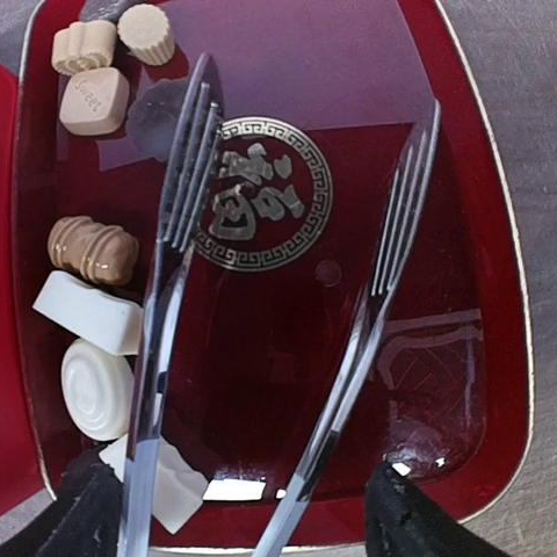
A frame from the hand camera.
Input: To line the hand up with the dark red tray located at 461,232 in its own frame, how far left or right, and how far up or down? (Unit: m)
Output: right by 0.076, then up by 0.052
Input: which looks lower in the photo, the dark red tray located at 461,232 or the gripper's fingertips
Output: the gripper's fingertips
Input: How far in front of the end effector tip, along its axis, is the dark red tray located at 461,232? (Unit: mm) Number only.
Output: 54
